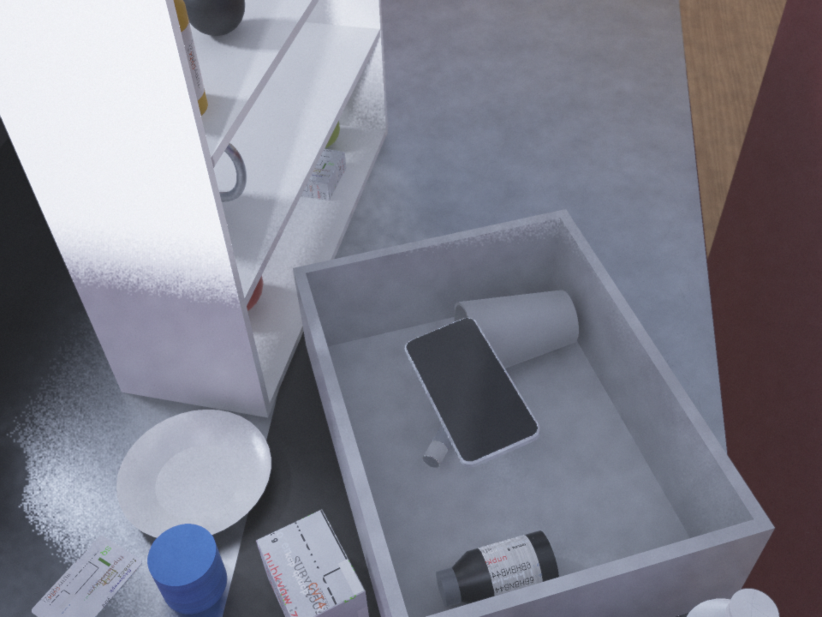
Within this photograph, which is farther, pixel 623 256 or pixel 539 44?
pixel 539 44

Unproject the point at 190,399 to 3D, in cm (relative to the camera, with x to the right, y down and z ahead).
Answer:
(-23.2, 9.6, 90.1)

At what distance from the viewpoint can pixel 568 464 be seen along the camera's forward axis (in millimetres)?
838

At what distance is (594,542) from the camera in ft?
2.560

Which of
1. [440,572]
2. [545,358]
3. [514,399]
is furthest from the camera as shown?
[545,358]

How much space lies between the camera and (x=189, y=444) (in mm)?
865

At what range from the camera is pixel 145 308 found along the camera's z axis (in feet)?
2.640

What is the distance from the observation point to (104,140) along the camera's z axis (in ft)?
2.178

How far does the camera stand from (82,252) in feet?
2.516

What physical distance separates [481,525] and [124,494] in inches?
13.33

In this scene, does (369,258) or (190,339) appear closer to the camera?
(190,339)

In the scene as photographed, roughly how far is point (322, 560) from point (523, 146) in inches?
27.77

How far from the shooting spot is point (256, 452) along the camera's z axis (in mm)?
845

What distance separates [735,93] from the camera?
2632 mm

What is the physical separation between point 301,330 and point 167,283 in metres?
0.223

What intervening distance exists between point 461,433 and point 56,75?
43.9 centimetres

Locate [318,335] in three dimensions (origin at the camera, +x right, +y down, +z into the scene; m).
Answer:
(-0.088, 0.025, 0.807)

